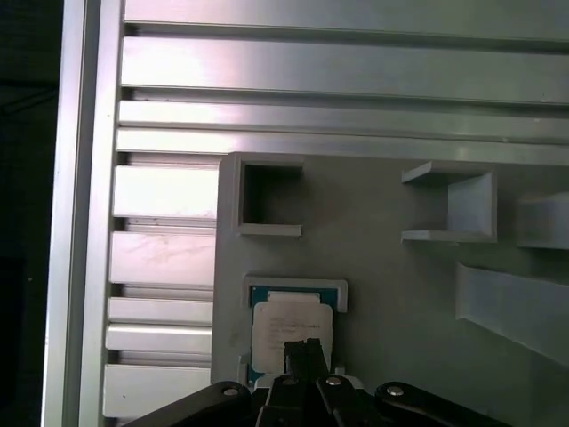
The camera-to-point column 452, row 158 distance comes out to 21 cm.
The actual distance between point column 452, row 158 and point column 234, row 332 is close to 17 cm.
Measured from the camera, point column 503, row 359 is 20 cm away.
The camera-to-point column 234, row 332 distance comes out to 20 cm.
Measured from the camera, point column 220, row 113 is 22 cm away.
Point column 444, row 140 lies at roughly 22 cm from the camera.
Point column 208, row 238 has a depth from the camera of 21 cm.
